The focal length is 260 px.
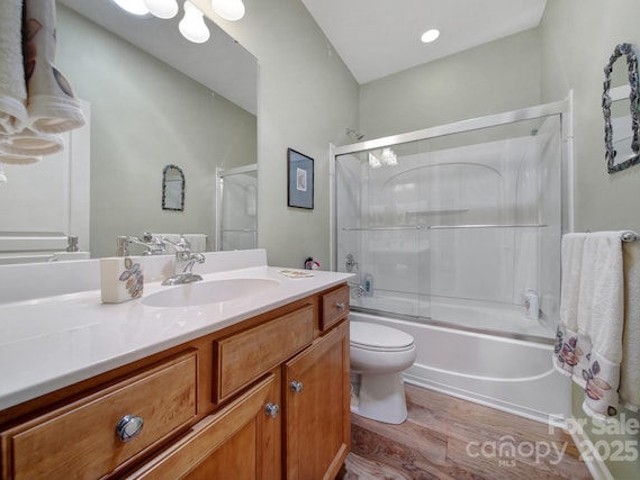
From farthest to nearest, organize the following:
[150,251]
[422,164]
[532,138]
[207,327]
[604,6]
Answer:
[422,164] → [532,138] → [604,6] → [150,251] → [207,327]

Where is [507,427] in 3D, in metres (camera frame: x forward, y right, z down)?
(1.40, 0.97, 0.98)

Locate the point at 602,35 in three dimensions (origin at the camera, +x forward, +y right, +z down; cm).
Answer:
(114, 116, -85)

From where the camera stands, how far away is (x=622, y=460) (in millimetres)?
956

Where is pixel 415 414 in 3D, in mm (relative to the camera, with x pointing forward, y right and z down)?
(1477, 529, 979)

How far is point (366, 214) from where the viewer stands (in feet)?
8.47

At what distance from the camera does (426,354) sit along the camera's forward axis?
5.78 feet

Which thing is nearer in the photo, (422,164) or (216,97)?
(216,97)

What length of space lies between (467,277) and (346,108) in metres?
1.86

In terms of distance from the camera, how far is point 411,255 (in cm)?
236

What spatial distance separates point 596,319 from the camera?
86 centimetres

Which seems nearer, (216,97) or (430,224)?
(216,97)

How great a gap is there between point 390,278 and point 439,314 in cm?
52

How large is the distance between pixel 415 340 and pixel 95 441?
70.8 inches

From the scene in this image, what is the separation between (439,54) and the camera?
2.32m

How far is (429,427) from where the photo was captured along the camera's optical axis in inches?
54.4

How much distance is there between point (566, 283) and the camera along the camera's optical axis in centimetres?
110

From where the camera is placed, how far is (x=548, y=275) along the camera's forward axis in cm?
185

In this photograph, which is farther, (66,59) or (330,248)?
(330,248)

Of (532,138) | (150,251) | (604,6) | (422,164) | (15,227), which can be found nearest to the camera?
(15,227)

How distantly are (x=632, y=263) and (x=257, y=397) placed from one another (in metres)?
1.12

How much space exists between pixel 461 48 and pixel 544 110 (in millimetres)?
1065

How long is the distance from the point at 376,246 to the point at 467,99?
1479 millimetres
